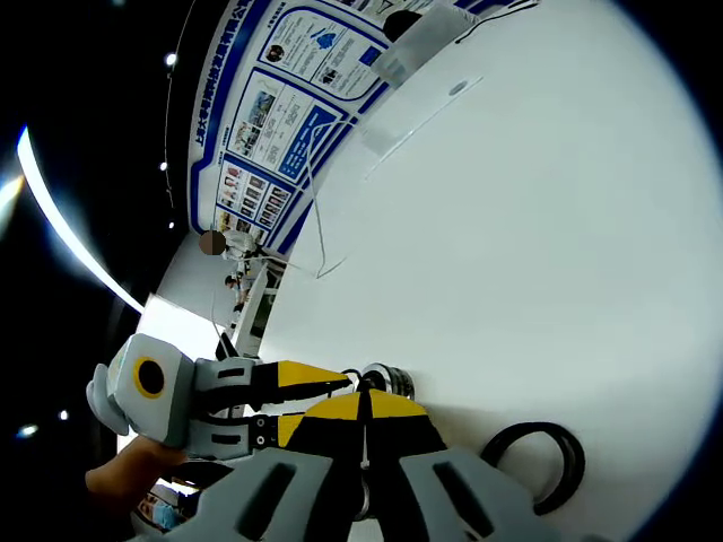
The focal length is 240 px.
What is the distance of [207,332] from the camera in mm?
3371

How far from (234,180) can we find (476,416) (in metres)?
3.364

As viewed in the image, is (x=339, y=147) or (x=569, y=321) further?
(x=339, y=147)

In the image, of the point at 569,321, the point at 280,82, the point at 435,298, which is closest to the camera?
the point at 569,321

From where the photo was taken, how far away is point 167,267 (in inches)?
128.98

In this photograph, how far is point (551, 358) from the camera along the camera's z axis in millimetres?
75

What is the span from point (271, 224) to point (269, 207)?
362 millimetres

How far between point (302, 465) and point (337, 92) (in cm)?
229.2

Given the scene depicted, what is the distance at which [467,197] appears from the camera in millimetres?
167

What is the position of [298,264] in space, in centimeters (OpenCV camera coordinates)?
(-17.4, -3.9, 60.2)

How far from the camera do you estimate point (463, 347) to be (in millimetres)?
119

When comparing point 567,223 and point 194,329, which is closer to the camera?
point 567,223

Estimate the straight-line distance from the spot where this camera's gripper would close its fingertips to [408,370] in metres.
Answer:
0.032

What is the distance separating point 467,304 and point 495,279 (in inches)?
0.88

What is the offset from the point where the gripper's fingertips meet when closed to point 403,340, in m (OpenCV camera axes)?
(0.023, -0.019, 0.038)

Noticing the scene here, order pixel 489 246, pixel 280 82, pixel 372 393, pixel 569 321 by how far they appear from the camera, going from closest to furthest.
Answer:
pixel 569 321
pixel 372 393
pixel 489 246
pixel 280 82

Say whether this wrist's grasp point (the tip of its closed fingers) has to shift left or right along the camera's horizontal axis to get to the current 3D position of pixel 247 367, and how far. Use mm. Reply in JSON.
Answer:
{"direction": "left", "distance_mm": 90}

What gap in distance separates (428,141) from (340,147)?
2.207 m

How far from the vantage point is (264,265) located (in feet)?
6.855

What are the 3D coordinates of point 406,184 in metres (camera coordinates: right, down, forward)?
(0.048, -0.115, 0.270)

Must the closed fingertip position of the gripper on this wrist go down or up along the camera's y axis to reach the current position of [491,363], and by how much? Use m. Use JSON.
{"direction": "up", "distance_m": 0.021}

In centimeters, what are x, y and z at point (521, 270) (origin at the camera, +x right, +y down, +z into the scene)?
(8.2, -0.5, 10.7)

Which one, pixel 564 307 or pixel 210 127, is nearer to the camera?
pixel 564 307

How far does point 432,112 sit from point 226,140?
2.772 meters

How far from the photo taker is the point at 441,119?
26.7 cm

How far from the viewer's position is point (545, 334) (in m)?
0.082

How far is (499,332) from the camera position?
0.342ft
